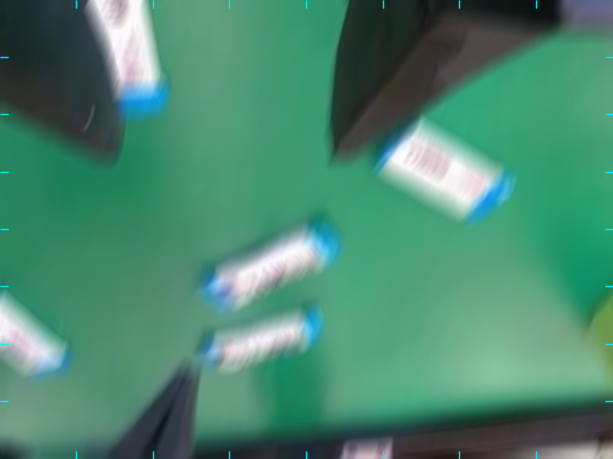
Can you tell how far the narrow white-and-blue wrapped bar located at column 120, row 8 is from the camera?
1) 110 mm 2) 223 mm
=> 2) 223 mm
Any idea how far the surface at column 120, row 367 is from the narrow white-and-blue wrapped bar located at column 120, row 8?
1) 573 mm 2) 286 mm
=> 2) 286 mm
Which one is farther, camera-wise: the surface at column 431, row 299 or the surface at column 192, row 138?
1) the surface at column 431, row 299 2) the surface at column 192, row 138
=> 1) the surface at column 431, row 299
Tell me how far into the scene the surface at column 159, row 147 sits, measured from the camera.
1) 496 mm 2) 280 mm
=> 2) 280 mm
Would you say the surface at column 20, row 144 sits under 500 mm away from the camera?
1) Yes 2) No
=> 1) Yes
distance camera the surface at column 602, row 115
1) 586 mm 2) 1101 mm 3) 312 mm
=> 3) 312 mm
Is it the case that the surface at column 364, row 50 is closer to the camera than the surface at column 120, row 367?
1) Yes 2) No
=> 1) Yes
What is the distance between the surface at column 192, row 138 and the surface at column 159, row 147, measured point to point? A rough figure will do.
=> 20 mm
